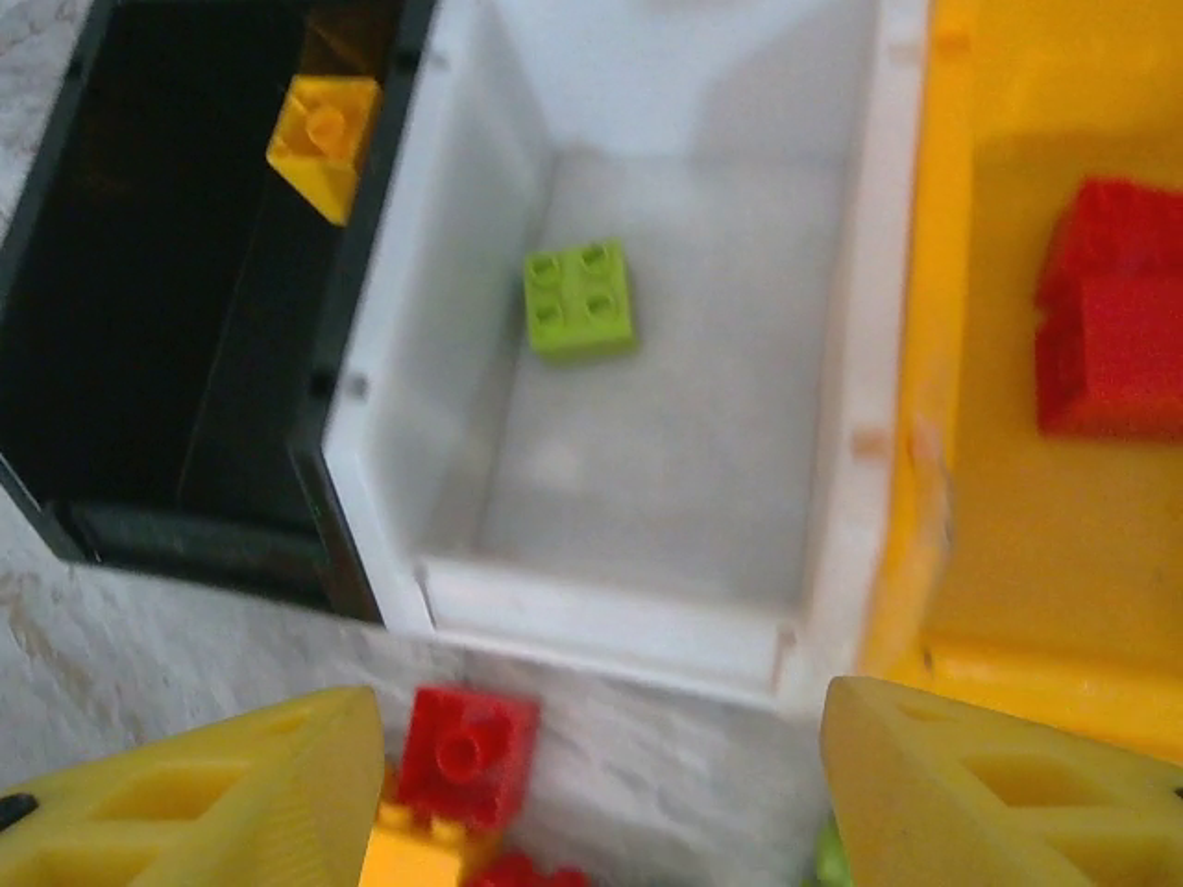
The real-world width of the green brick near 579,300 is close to three centimetres.
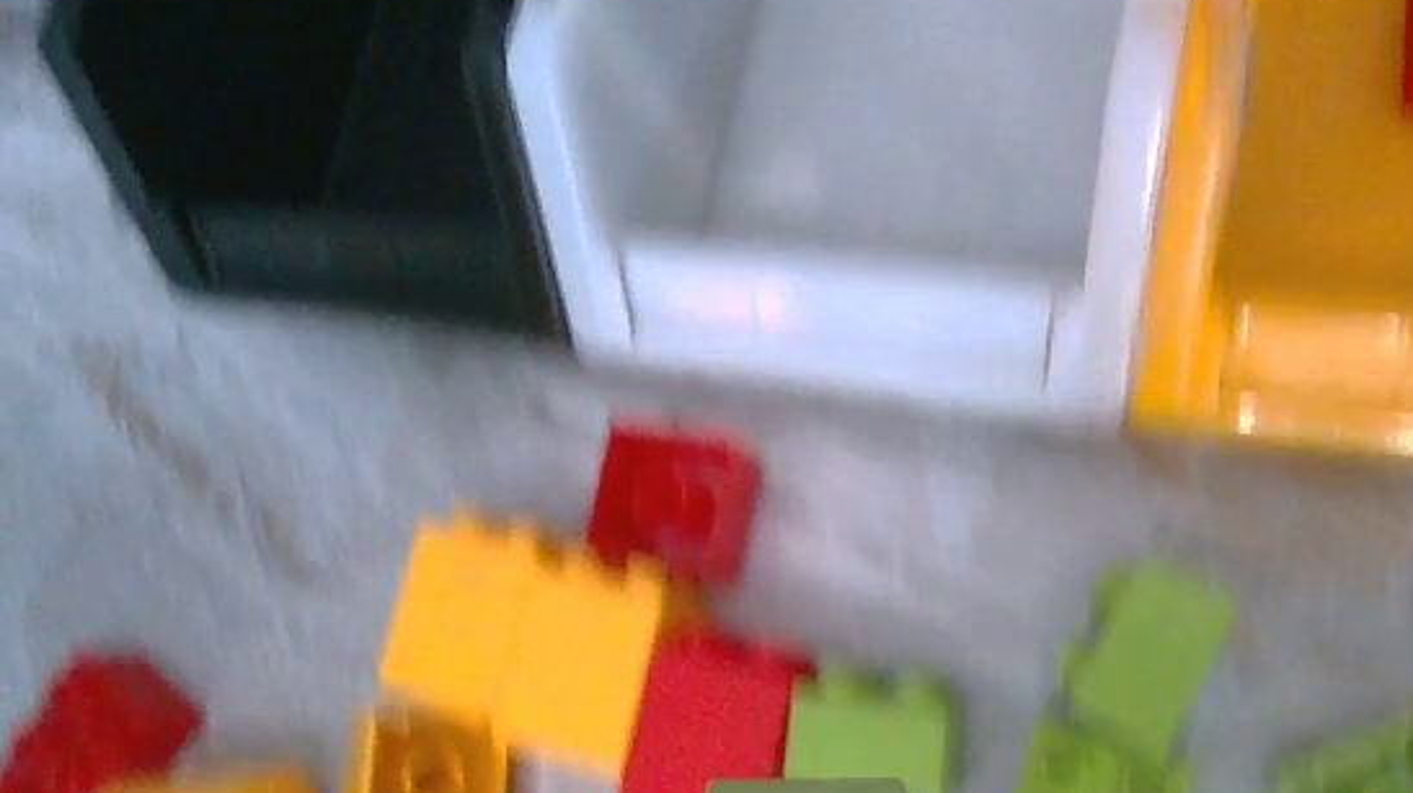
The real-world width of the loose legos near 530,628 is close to four centimetres.
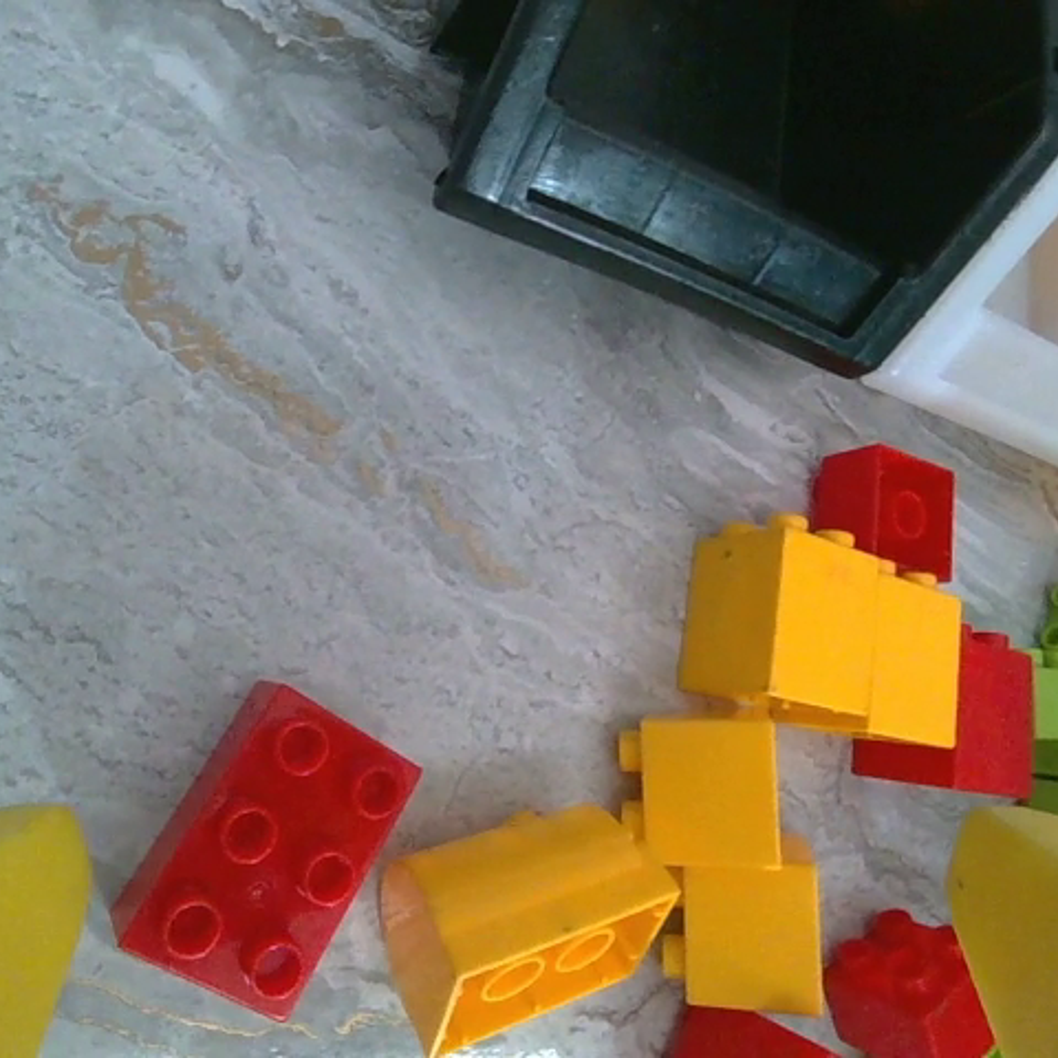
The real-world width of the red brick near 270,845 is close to four centimetres.
